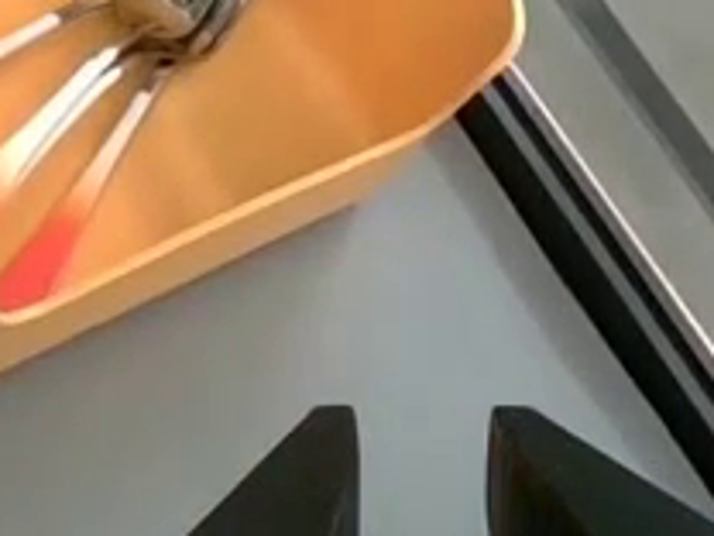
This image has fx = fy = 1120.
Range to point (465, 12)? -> 32.7cm
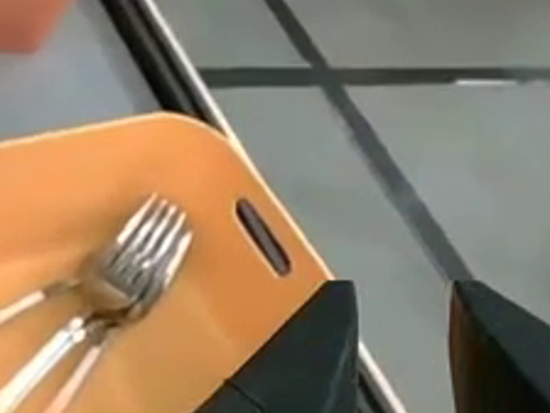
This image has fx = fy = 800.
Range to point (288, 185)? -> 181.2cm
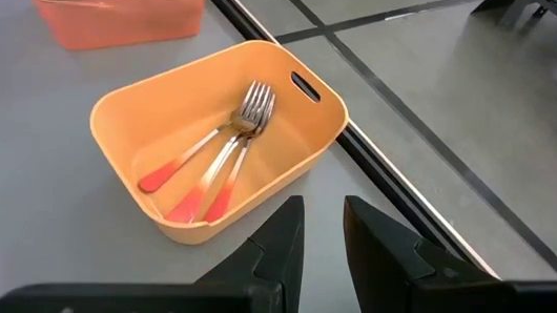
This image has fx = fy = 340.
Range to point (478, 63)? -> 211.6cm
